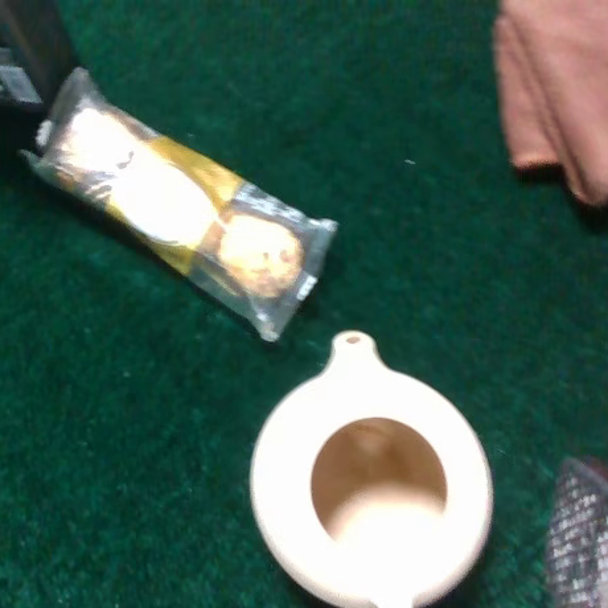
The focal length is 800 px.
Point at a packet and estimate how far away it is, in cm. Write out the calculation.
Position in the image: (245, 247)
Edge pixels: (42, 123), (311, 287)
Span in the image = √((311 − 42)² + (287 − 123)²) = 315 px
Real span ≈ 13.5 cm
Distance from the camera = focal length × real span ÷ span in the image = 800 × 13.5 ÷ 315 = 34.3 cm
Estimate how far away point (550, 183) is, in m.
0.36
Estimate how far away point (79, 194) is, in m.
0.34
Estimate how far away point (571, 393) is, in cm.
34.1
